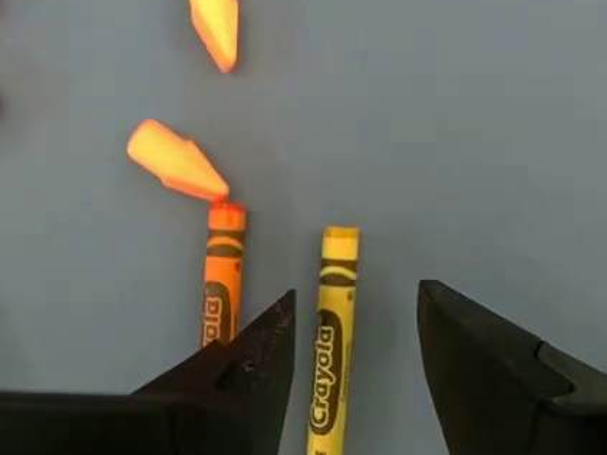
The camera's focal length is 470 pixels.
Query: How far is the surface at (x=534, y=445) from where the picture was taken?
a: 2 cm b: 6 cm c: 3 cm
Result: b
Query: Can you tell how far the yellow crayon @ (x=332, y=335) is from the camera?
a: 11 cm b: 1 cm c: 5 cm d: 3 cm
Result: a
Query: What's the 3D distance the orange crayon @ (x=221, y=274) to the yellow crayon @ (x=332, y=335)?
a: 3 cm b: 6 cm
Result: a
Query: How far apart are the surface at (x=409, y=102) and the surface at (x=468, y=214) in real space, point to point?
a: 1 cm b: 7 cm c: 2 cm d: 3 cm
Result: d
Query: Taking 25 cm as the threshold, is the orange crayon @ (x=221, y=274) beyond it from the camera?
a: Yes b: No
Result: b
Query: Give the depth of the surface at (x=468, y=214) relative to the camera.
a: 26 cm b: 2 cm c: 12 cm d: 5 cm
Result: c
